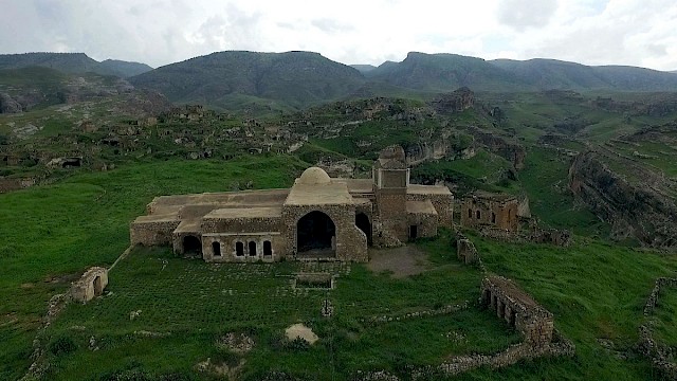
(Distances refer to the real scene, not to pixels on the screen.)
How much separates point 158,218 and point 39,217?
61.3 ft

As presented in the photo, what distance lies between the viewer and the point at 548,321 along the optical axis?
22.9 metres

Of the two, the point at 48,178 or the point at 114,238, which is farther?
the point at 48,178

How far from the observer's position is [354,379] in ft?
65.9

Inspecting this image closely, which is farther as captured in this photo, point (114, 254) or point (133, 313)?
point (114, 254)

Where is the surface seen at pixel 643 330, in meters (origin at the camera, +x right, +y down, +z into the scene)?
(15.30, 7.03, 25.95)

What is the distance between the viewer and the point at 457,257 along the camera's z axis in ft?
108

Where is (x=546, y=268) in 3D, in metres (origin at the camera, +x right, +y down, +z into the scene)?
(13.72, 5.13, 34.16)

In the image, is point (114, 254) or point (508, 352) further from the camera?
point (114, 254)

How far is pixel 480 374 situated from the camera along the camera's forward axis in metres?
21.1

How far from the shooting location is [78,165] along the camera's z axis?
75625 mm

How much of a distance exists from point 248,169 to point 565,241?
4652 cm

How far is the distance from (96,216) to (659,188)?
67.0m

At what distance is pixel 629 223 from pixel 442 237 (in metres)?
38.6

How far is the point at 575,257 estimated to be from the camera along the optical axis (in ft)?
121

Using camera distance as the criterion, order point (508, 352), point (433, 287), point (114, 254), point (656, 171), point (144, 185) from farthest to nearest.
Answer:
point (656, 171), point (144, 185), point (114, 254), point (433, 287), point (508, 352)

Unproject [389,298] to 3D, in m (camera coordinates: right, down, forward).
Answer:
(2.63, 5.56, 26.53)

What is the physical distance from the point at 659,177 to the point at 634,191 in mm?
7177

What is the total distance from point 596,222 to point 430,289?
5233 cm

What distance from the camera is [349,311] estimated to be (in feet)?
81.6

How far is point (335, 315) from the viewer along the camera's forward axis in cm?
2406

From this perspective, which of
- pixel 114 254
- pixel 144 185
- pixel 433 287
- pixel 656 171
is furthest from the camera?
pixel 656 171

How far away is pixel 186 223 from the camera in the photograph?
115 feet
